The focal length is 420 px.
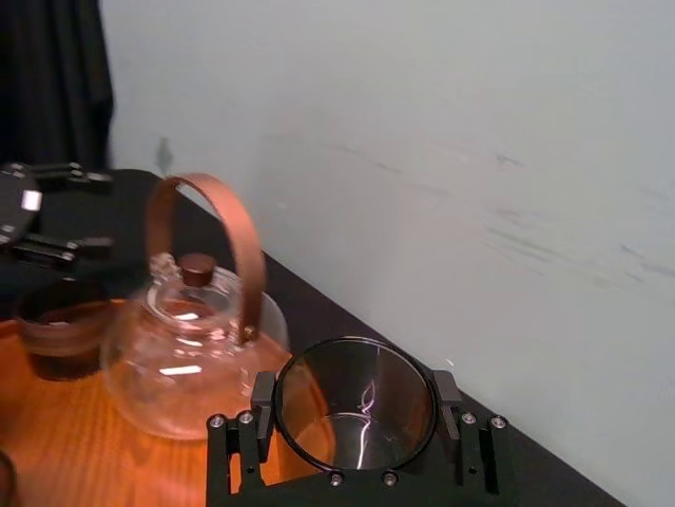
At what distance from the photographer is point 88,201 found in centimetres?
67.4

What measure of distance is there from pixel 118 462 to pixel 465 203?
34.9cm

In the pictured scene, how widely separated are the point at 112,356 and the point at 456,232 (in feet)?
1.02

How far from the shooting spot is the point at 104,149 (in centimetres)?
98.0

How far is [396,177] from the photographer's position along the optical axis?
433 mm

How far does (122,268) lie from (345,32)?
0.38m

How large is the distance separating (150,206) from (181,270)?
0.06 m

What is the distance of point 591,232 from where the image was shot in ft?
1.05

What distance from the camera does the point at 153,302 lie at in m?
0.31

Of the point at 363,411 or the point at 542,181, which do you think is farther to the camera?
the point at 542,181

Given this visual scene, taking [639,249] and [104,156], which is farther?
[104,156]

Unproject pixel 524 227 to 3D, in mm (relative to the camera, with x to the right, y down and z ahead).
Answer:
(158, -28, 353)

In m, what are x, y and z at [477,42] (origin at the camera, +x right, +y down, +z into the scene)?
(0.116, -0.183, 0.347)

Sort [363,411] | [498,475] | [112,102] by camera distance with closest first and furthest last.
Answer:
[498,475] → [363,411] → [112,102]

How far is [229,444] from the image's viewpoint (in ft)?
0.48

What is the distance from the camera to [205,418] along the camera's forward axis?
300mm

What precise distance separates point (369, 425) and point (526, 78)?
0.29 meters

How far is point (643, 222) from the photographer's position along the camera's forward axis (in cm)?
29.5

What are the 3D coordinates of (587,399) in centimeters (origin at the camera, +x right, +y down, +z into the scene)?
(20.9, 11.8, 34.7)

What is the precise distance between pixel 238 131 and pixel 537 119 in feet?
1.39

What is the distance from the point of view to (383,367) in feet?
0.63

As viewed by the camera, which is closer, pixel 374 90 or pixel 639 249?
pixel 639 249

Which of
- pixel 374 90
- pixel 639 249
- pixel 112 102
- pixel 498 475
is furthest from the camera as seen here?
pixel 112 102
